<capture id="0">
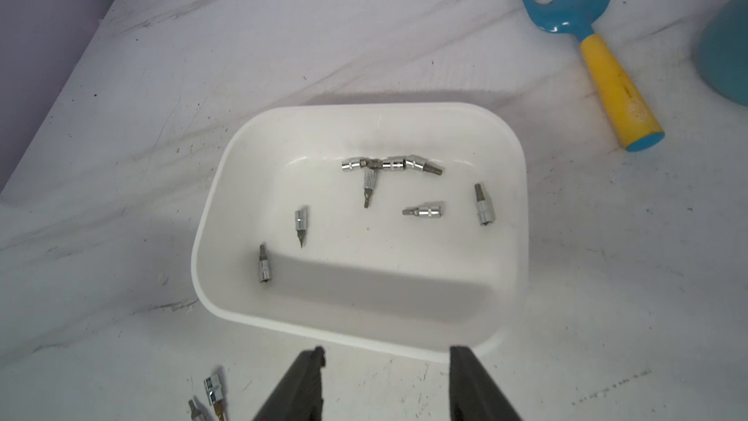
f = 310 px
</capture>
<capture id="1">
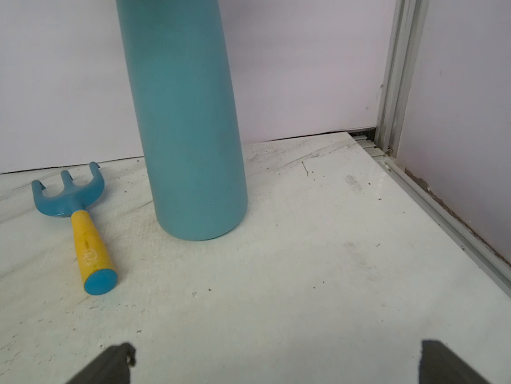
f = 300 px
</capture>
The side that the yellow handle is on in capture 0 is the right.
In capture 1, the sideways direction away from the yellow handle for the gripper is right.
